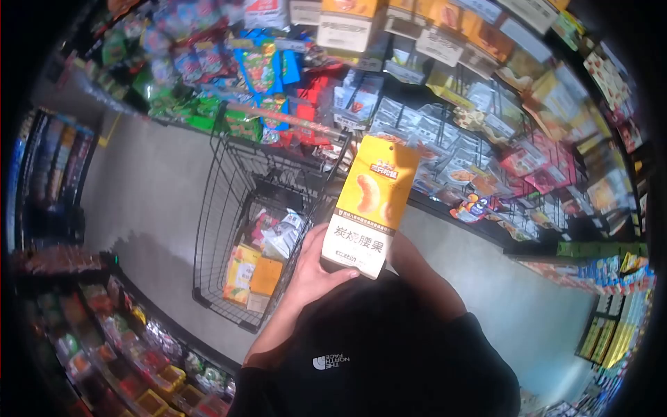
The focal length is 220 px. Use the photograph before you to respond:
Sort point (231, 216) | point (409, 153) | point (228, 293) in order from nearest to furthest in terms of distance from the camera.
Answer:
point (409, 153) < point (228, 293) < point (231, 216)

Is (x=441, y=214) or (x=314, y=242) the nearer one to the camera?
(x=314, y=242)

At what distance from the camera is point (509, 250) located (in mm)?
1283

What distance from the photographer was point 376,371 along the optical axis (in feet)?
1.017

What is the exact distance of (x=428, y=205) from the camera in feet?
4.339

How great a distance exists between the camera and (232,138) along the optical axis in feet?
4.055

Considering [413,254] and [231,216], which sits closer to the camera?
[413,254]

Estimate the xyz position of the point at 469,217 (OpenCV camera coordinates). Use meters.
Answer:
(0.827, -0.021, 1.129)

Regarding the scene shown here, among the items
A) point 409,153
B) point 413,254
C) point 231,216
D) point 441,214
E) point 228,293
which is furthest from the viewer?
point 441,214

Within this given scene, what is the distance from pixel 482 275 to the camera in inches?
52.05

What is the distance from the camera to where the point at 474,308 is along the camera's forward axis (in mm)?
1373

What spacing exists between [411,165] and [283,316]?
350 millimetres

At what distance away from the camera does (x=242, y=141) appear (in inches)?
50.70

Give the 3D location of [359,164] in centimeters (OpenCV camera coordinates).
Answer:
(4.4, -10.0, 36.9)

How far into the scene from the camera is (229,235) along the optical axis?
908 millimetres

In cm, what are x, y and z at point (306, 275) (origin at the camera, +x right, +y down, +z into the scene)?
(-4.6, 9.0, 35.0)

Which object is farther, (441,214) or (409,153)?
(441,214)

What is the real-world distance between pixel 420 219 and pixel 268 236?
1.053 meters

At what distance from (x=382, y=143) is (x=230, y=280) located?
797 millimetres

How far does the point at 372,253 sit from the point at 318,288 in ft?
0.354

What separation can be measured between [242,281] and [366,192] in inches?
27.39

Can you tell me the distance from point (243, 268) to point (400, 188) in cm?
72.4

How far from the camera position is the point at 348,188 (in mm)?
365
